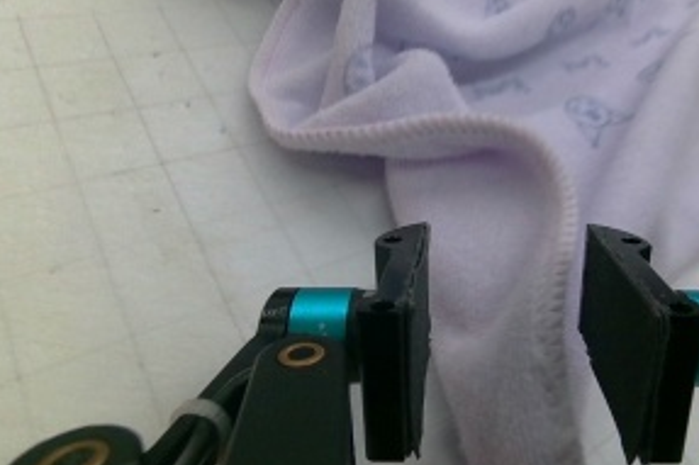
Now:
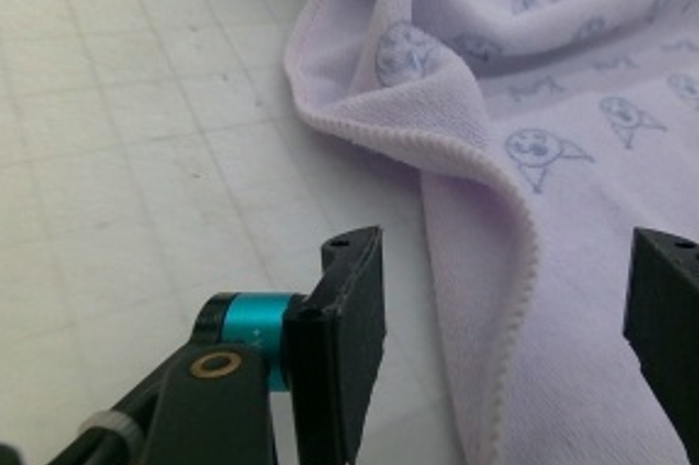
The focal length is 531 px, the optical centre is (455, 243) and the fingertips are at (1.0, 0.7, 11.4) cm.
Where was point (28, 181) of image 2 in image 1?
out of view
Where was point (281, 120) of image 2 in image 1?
[246, 147]
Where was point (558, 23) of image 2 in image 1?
[529, 20]
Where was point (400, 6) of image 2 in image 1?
[363, 22]
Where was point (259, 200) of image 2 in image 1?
[222, 233]
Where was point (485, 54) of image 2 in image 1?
[456, 61]
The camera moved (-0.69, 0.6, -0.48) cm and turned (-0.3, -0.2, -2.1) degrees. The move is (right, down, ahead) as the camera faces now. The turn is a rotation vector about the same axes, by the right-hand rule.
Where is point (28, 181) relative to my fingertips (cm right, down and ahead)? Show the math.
In image 1: out of view, so can't triangulate
Depth by eye: about 12.3 cm
Right of the camera = (x - centre x) * depth / focal length = (28 - 455) * 12.3 / 531 = -9.9 cm
Down from the camera = (y - centre y) * depth / focal length = (181 - 243) * 12.3 / 531 = -1.4 cm
Offset = (right, down, depth) - fingertips = (-9.9, -1.4, 12.3) - (1.0, 0.7, 11.4) = (-10.9, -2.1, 0.9) cm
Between the fingers? no
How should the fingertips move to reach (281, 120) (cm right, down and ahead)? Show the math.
In image 1: (246, 147)
Lens distortion: small
Corrected for the turn = (246, 147) rotated by (0.3, 0.2, 2.1) degrees = (252, 137)
Parallax in x = 252 - 281 = -29 px
Pixels from centre = 252 - 455 = -203 px
Depth = (focal length * move right - pixels from centre * move ahead) / parallax = (531 * (-0.69) - (-203) * (-0.48)) / (-29) = (-366.39 - 97.44) / (-29) = -463.83 / (-29) = 16.0 cm
Right of the camera = (x - centre x) * depth / focal length = (281 - 455) * 16.0 / 531 = -5.2 cm
Down from the camera = (y - centre y) * depth / focal length = (120 - 243) * 16.0 / 531 = -3.7 cm
Offset = (right, down, depth) - fingertips = (-5.2, -3.7, 16.0) - (1.0, 0.7, 11.4) = (-6.2, -4.4, 4.6) cm
Between the fingers? no
